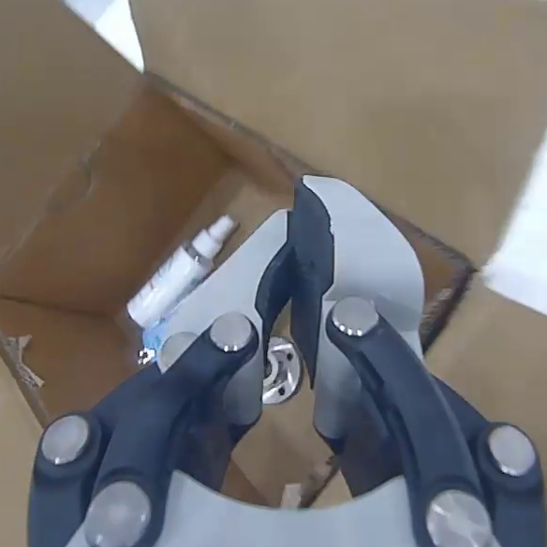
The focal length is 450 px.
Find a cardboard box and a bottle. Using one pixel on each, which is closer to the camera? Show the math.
Cardboard box: pixel (55, 170), depth ≈ 35.7 cm
Bottle: pixel (188, 266), depth ≈ 43.0 cm
Depths: 35.7 < 43.0
Answer: cardboard box
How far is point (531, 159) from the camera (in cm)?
17.4
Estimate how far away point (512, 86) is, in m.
0.164
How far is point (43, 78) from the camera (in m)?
0.320
